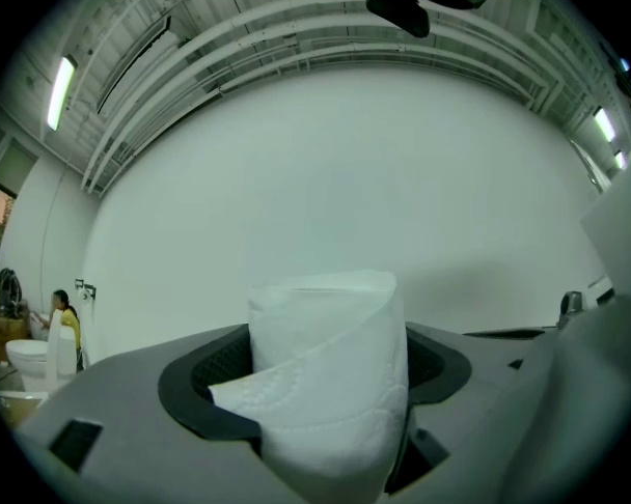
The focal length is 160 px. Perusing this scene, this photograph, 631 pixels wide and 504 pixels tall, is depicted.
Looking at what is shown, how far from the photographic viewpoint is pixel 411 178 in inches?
12.25

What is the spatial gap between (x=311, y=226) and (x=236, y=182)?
30.0 centimetres

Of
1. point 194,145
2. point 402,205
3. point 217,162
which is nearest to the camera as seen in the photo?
point 402,205

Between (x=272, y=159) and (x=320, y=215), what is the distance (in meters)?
0.264

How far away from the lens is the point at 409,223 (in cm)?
28.1

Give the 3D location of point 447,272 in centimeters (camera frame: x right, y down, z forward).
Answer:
(24.7, 3.9, 23.9)

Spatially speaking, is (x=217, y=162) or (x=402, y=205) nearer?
(x=402, y=205)

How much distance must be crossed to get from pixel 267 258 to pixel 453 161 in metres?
0.544

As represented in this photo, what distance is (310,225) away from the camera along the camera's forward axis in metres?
0.323

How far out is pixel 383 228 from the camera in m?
0.289

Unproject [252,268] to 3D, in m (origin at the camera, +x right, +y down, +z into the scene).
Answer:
(-0.134, 0.034, 0.322)

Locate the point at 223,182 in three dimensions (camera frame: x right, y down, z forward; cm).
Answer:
(-29.6, -22.3, 43.9)

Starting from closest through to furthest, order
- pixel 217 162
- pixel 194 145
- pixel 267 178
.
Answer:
pixel 267 178 < pixel 217 162 < pixel 194 145

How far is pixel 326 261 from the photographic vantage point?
0.293m

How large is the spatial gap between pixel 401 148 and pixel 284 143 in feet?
1.150

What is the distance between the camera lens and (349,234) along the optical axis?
30.0cm

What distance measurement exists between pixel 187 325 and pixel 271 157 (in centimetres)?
52.5

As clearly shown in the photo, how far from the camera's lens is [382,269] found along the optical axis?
0.268 metres

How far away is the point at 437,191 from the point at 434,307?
0.840ft

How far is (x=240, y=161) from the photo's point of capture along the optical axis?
1.500 feet

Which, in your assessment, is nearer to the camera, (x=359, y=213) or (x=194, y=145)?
(x=359, y=213)

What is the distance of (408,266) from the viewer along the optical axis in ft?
0.851

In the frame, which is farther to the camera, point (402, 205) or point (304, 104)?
point (304, 104)
